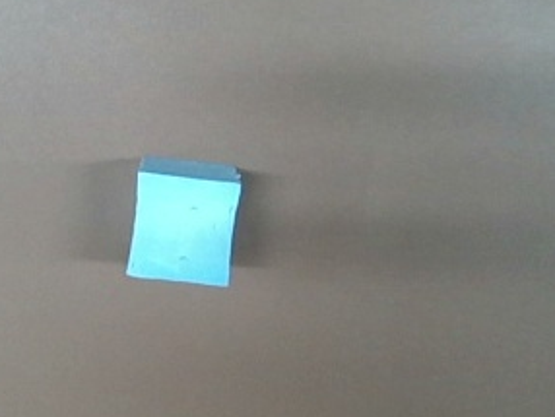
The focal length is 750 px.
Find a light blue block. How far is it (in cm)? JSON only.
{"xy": [185, 198], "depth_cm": 42.4}
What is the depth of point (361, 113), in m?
0.47
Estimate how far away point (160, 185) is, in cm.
42.2
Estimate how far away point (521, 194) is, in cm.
47.8
